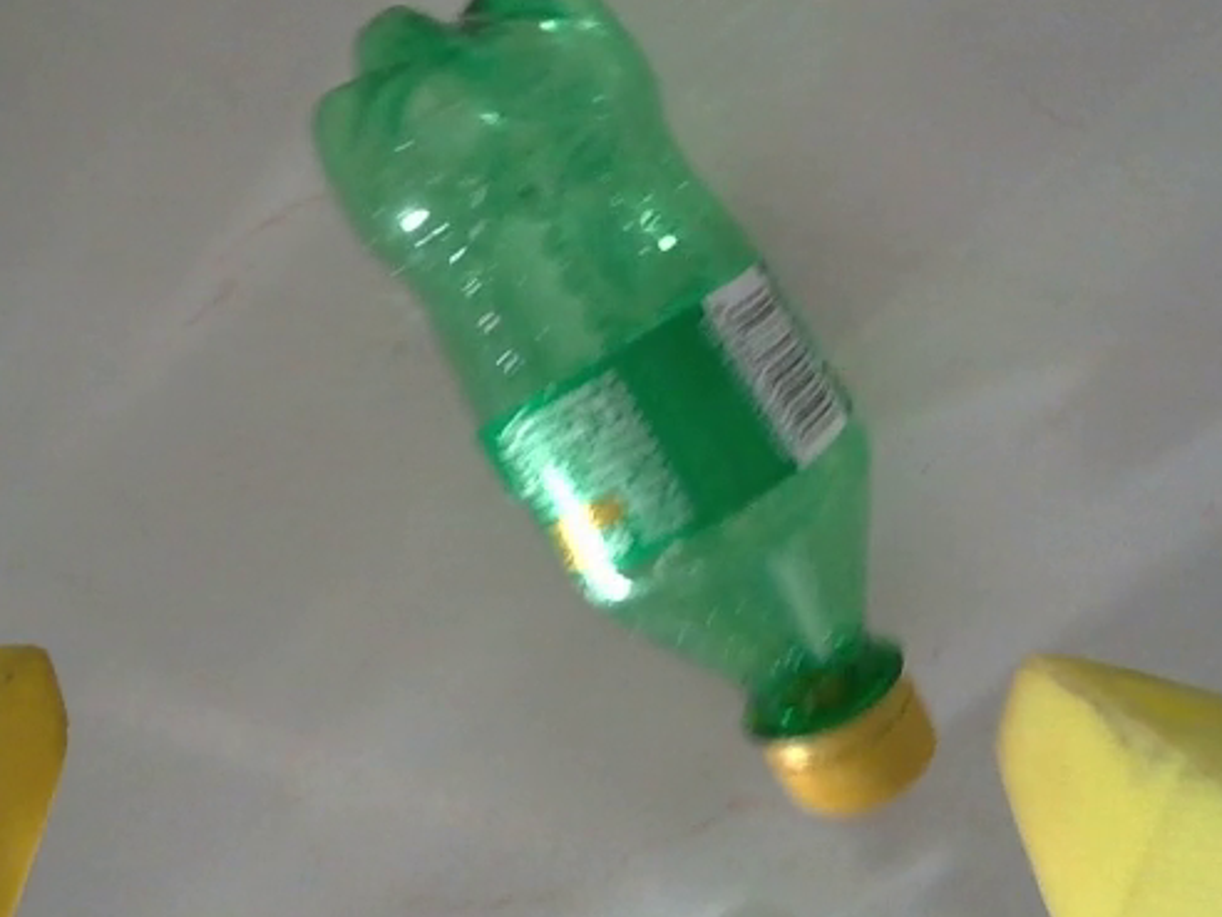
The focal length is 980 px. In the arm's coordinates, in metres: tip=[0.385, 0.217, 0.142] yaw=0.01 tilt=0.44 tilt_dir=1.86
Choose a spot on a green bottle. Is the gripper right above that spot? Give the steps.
Green bottle: pixel (664, 413)
Going straight down, the gripper lands at: (583, 541)
Error right in the image ≈ 0.013 m
Error up in the image ≈ 0.022 m
Image right, in the arm's axes = (cos(yaw), sin(yaw)) = (cos(0.01), sin(0.01)) = (1.000, 0.010)
Image up, in the arm's axes = (-sin(yaw), cos(yaw)) = (-0.010, 1.000)
Move = error right × image right + error up × image up = 0.013 × (1.000, 0.010) + 0.022 × (-0.010, 1.000) = (0.013, 0.022) m
New position = tip + move = (0.385, 0.217) + (0.013, 0.022) = (0.398, 0.239) m
Distance to move = √(0.013² + 0.022²) = 0.026 m
Lined up (within 0.02 m)? 0.026 ≥ 0.02, so no
